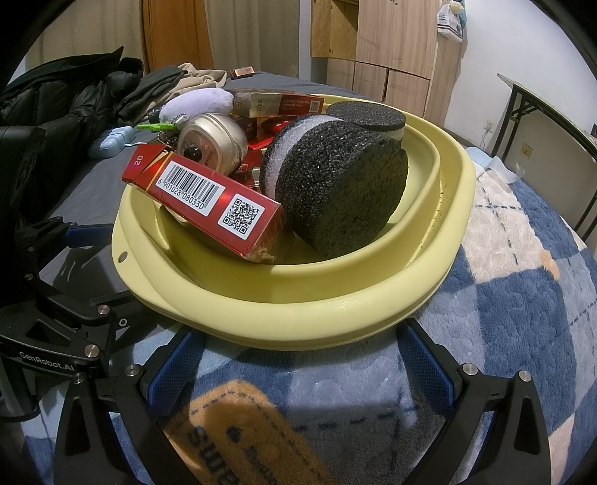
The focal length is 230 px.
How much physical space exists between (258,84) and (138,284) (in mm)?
506

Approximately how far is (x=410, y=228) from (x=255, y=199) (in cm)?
7.2

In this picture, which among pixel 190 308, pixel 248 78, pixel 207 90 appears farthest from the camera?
pixel 248 78

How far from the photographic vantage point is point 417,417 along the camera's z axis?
7.8 cm

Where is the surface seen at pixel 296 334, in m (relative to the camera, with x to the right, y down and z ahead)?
(-0.002, 0.024, 0.071)

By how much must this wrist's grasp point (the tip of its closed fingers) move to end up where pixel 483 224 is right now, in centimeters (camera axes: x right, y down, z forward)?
(14.1, -6.3, 0.8)

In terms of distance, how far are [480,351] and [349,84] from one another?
2158mm

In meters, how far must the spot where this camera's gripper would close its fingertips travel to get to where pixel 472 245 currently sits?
0.129

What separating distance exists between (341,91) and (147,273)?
0.440 metres

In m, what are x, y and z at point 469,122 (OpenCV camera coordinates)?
(1.332, -1.080, 1.217)

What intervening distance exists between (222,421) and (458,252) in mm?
171

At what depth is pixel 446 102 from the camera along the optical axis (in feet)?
4.034

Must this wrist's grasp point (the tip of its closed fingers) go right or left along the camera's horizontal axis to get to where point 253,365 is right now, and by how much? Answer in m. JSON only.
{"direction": "left", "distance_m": 0.024}

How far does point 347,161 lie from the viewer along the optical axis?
82 mm

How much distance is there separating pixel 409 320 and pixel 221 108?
185 millimetres

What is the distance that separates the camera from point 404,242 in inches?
3.82

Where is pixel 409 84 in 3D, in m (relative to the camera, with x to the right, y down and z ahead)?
(0.760, -1.233, 1.142)

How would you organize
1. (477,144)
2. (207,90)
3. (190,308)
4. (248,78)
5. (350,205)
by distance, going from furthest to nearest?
(477,144) > (248,78) > (207,90) > (350,205) > (190,308)

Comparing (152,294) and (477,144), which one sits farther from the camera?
(477,144)

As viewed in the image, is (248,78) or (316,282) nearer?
(316,282)

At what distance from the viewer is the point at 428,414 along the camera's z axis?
0.078 meters

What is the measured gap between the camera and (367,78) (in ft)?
4.493

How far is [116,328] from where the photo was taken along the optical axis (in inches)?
3.31

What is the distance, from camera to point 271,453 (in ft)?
0.247

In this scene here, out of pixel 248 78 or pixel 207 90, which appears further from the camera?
pixel 248 78

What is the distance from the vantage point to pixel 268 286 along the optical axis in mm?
92

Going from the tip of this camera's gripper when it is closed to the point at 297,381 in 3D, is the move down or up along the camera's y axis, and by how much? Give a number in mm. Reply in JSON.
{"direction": "down", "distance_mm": 20}
